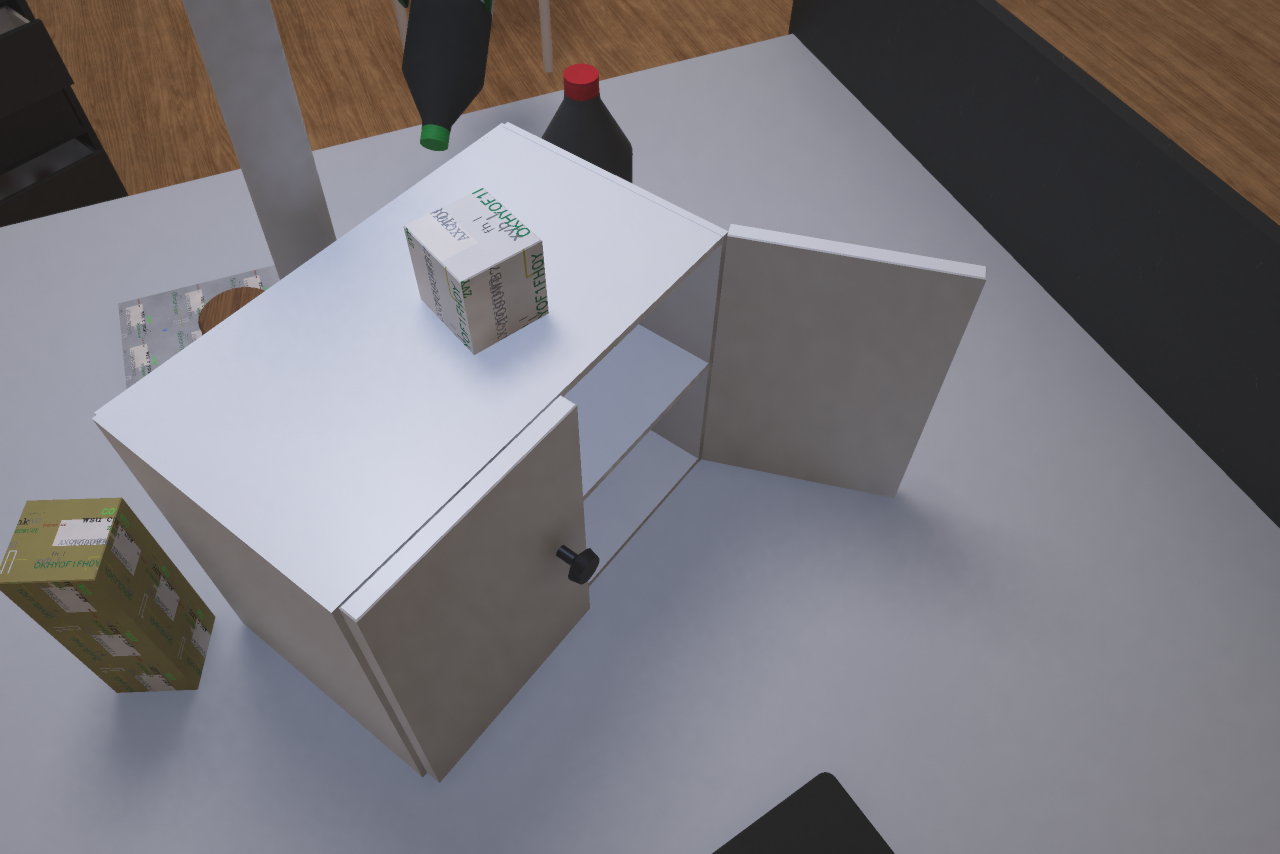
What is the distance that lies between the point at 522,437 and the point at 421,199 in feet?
0.797

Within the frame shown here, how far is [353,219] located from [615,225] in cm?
55.6

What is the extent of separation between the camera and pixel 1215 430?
0.930 meters

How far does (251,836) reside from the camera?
0.720 metres

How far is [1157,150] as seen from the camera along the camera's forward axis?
887 mm

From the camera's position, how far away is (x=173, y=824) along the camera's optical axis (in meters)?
0.724

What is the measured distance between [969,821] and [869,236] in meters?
0.671

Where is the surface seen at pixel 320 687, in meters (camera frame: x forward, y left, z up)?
(0.780, 0.264, -0.215)

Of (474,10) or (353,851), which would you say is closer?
(353,851)

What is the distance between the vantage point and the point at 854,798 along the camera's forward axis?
0.743 m

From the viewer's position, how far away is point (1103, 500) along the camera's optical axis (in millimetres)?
914

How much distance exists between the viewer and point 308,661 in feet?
2.347

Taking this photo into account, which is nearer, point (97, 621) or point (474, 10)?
point (97, 621)

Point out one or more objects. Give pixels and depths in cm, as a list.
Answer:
- box [478, 269]: 58.0 cm

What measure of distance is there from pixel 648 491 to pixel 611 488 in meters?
0.036

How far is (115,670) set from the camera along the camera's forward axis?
0.749m

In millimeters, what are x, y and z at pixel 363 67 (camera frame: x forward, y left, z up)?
(2676, 783, 1018)

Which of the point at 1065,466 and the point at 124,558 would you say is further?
the point at 1065,466
